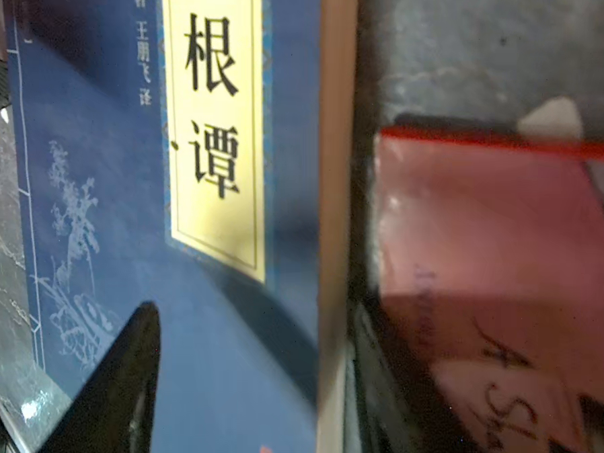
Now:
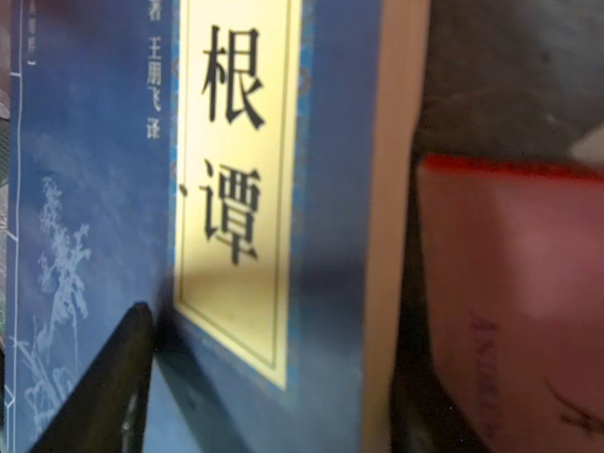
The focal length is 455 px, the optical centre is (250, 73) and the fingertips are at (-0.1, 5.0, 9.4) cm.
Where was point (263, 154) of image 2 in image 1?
[239, 115]
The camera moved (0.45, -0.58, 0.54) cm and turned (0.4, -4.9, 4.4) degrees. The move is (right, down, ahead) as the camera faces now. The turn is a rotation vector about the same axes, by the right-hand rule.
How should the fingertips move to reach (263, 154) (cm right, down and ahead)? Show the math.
In image 1: (239, 115)
Lens distortion: small
Corrected for the turn = (239, 115) rotated by (-0.4, 4.9, -4.4) degrees = (281, 118)
Shift in y = 118 - 154 = -36 px
Pixels from centre = 118 - 73 = 45 px
Depth = (focal length × move down - pixels from centre × move ahead) / shift = (455 × (-0.58) - 45 × 0.54) / (-36) = (-263.9 - 24.3) / (-36) = -288.2 / (-36) = 8.0 cm
Right of the camera = (x - centre x) × depth / focal length = (263 - 250) × 8.0 / 455 = 0.2 cm
Down from the camera = (y - centre y) × depth / focal length = (154 - 73) × 8.0 / 455 = 1.4 cm
Offset = (right, down, depth) - fingertips = (0.2, 1.4, 8.0) - (-0.1, 5.0, 9.4) = (0.3, -3.6, -1.4) cm
Would closing now pinch that exact spot? no
